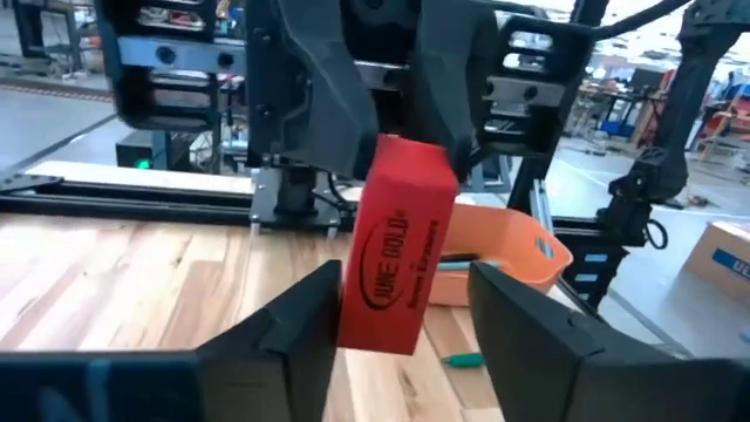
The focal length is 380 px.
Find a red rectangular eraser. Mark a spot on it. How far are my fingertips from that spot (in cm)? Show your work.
Where the fingertips would meet: pixel (412, 280), depth ~ 11.0 cm
Red rectangular eraser: pixel (396, 244), depth ~ 8.9 cm
Ahead = object depth - fingertip depth = 8.9 - 11.0 = -2.1 cm
Right of the fingertips ~ -0.6 cm
Down from the fingertips ~ -1.2 cm
Distance = sqrt(ahead**2 + right**2 + down**2) = sqrt((-2.1)**2 + (-0.6)**2 + (-1.2)**2) = 2.5 cm
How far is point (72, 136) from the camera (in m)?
2.952
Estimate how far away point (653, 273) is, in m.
2.531
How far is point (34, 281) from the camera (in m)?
0.370
